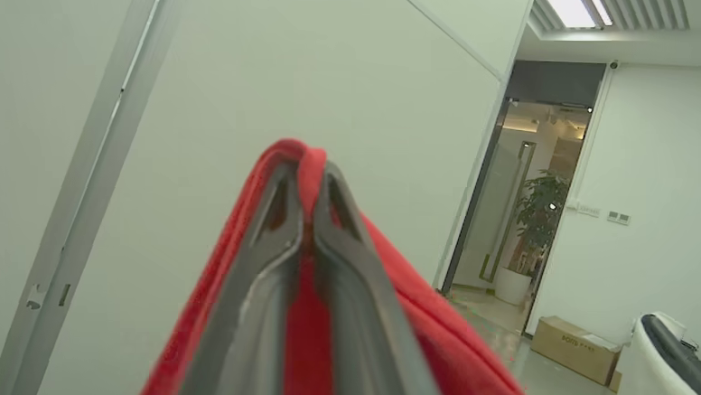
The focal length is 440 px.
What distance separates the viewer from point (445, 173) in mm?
1259

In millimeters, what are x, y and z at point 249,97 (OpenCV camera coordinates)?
(-180, -179, 770)

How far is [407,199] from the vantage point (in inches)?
45.55

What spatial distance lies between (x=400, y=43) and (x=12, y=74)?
77.3cm

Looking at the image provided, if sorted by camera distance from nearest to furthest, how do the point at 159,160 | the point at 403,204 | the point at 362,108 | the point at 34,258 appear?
the point at 34,258 < the point at 159,160 < the point at 362,108 < the point at 403,204

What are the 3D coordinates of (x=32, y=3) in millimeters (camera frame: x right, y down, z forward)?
(-402, -245, 490)

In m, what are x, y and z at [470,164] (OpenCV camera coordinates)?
(0.337, -0.095, 1.313)

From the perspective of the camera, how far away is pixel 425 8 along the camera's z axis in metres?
1.036

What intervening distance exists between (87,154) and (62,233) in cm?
12.1

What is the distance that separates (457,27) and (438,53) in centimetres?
9.7

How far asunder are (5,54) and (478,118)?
3.761 feet

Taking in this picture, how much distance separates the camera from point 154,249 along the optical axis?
28.19 inches

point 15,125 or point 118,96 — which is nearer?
point 15,125

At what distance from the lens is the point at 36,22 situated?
0.499 metres

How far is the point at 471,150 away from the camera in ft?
4.329

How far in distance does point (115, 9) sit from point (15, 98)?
0.183 metres

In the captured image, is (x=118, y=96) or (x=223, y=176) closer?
(x=118, y=96)

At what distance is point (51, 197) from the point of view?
57.4cm

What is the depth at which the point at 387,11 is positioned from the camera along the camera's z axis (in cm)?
95.5

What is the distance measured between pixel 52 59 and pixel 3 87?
7.1 cm

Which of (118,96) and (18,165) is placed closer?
(18,165)

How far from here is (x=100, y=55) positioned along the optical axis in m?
0.573

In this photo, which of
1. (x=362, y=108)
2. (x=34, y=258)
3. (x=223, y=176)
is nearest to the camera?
(x=34, y=258)
